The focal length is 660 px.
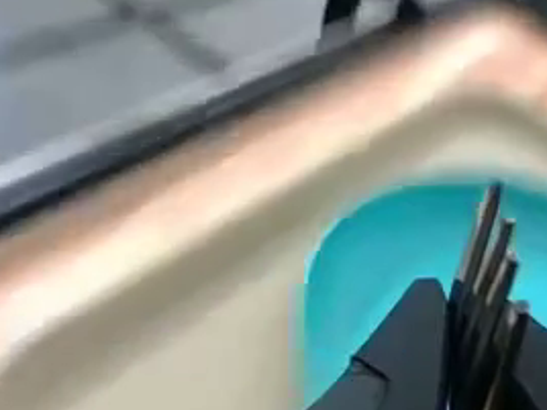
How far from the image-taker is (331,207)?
1.392 ft

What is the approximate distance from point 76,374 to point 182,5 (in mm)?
2135

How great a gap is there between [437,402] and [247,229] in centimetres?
33.5

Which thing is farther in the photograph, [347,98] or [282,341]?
[347,98]

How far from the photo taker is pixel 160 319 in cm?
35.0

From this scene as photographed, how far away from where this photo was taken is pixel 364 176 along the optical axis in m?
0.447

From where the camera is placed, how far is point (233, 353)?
1.116 ft

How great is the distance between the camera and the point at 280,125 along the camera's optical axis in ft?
1.569

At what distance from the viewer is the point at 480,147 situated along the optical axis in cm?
48.7

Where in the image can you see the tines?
(482,268)

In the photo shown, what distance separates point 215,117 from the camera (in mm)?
473

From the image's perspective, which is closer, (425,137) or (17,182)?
(17,182)

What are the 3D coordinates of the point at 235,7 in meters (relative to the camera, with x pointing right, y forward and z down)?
(-0.120, 2.345, -0.684)

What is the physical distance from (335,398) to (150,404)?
0.876 feet

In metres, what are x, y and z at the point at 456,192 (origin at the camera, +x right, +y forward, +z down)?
(0.121, 0.426, -0.008)

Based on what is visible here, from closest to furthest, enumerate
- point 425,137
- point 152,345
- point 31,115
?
point 152,345 < point 425,137 < point 31,115

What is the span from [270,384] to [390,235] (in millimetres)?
121

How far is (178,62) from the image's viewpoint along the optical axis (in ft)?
6.826
